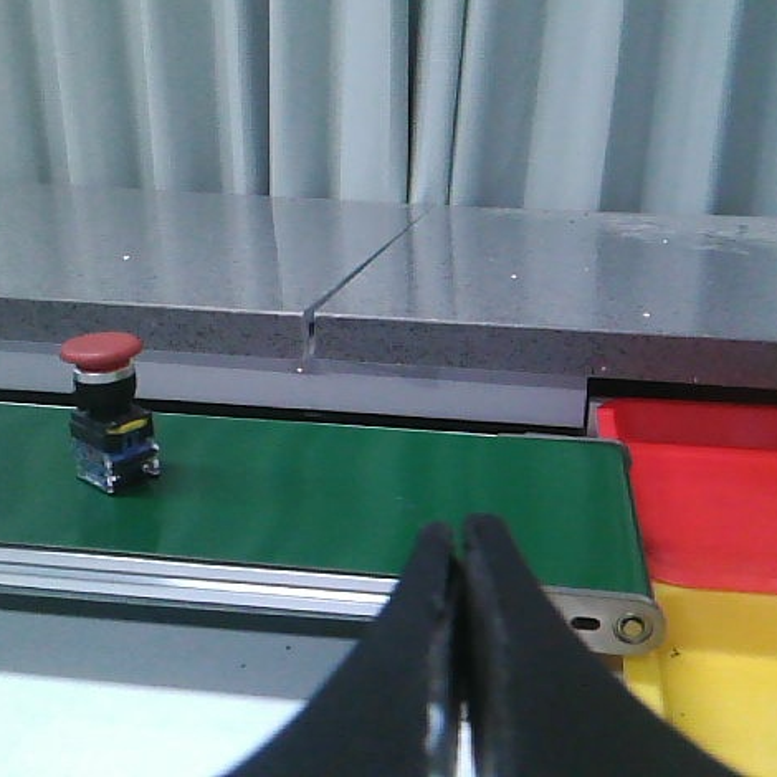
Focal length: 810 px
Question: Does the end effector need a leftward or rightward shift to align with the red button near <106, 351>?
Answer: left

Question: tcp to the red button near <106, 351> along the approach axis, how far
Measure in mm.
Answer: 279

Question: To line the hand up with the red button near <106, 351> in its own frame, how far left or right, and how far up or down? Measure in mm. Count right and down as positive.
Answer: [-175, 66]

